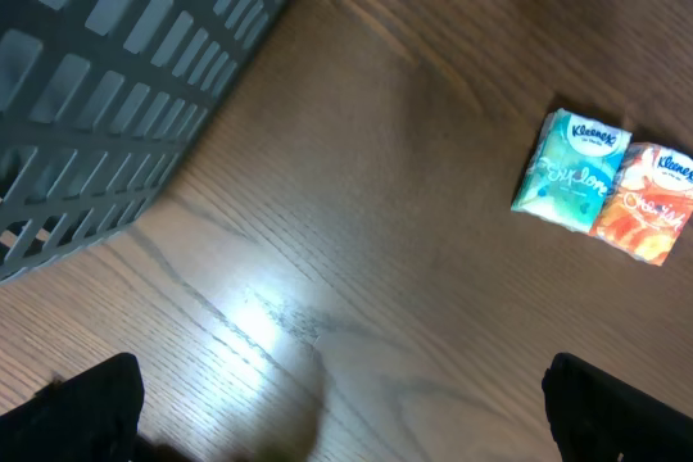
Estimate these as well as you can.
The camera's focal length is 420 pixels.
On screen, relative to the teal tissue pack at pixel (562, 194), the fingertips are lower.
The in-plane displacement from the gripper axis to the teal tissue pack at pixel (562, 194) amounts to 15.3 centimetres right and 2.9 centimetres down.
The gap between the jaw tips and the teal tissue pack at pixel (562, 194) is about 25.0 centimetres.
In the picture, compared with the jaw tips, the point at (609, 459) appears lower.
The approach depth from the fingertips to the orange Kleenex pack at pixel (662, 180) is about 19.5 centimetres.
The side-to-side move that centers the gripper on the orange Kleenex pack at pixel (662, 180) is 21.9 centimetres right.
